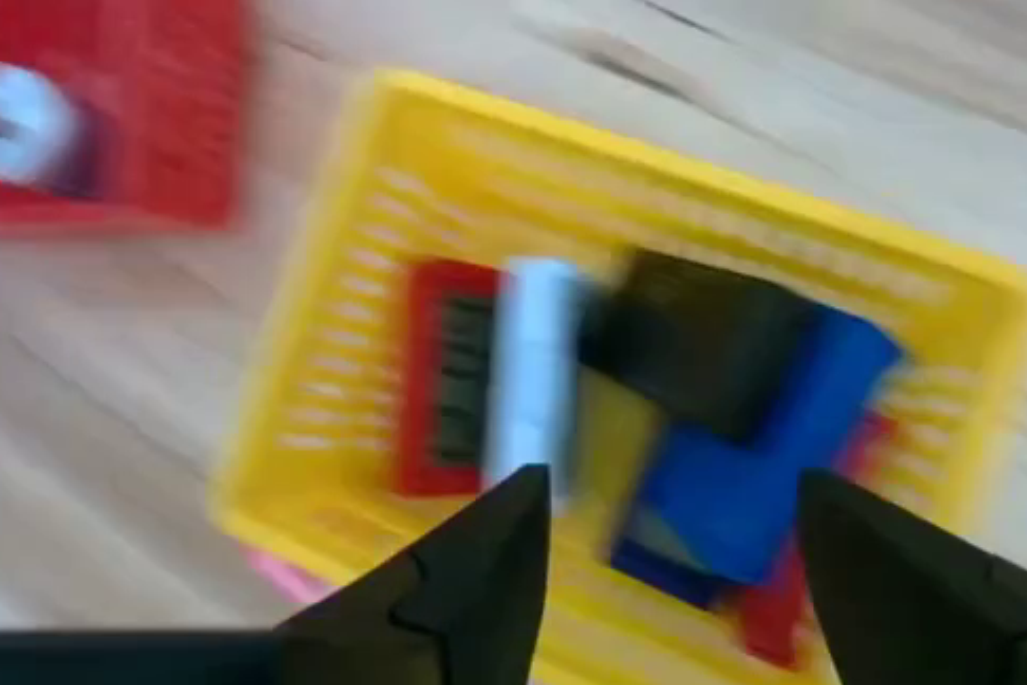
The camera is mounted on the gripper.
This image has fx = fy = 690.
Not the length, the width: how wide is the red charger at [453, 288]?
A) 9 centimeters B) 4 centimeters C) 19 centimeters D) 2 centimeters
D)
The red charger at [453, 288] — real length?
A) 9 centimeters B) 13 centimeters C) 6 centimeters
C)
